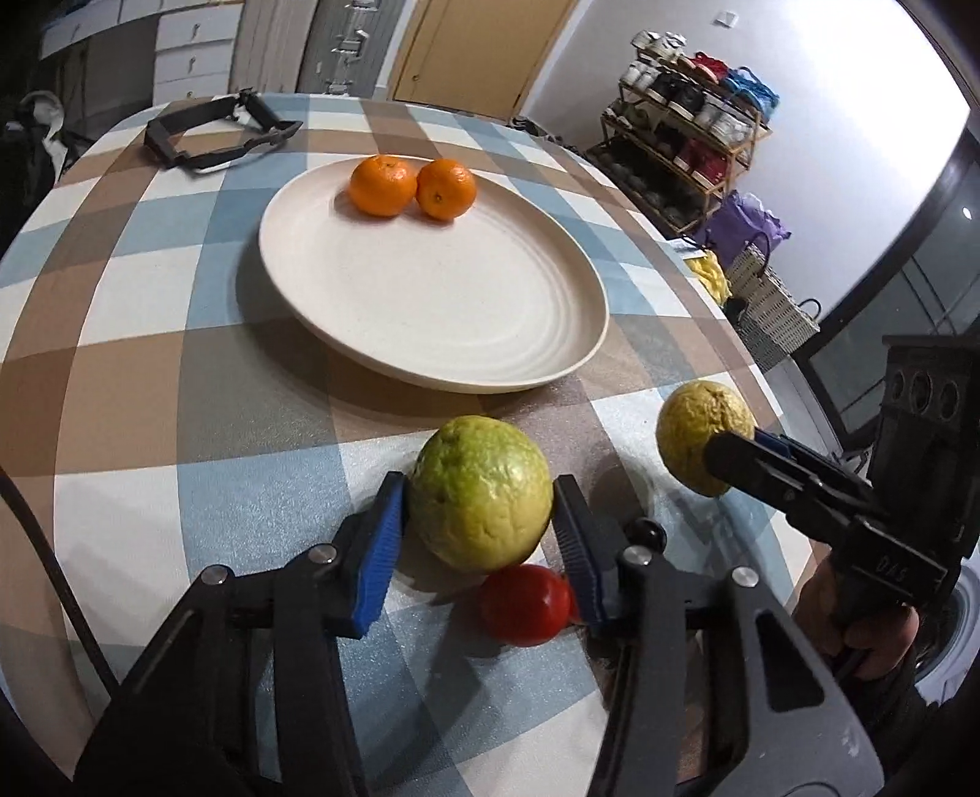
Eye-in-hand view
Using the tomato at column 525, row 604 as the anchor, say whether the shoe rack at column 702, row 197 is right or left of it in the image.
right
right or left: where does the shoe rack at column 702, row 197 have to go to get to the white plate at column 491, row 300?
left
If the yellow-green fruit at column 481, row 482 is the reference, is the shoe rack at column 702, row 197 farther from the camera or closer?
farther
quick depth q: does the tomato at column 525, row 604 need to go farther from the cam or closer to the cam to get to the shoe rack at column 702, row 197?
farther
